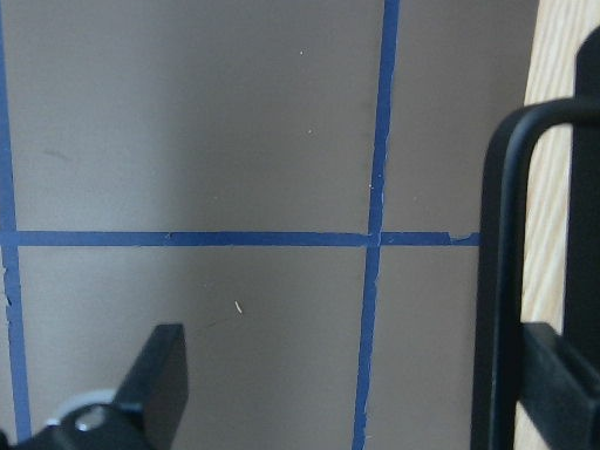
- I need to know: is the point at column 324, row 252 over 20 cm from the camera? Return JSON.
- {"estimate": true}
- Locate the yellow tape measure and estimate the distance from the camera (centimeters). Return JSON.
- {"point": null, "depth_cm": null}
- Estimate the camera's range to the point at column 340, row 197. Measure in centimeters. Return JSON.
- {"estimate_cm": 36.5}
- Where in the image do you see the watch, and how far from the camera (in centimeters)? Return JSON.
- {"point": null, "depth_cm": null}
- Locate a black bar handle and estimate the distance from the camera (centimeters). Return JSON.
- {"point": [499, 278], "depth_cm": 13.4}
